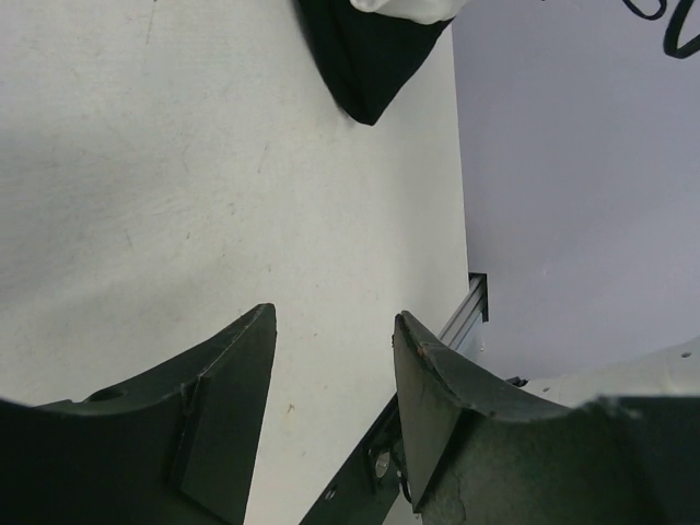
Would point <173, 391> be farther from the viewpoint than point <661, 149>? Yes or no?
No.

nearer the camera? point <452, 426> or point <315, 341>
Point <452, 426>.

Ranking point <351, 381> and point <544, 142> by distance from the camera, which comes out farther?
Point <544, 142>.

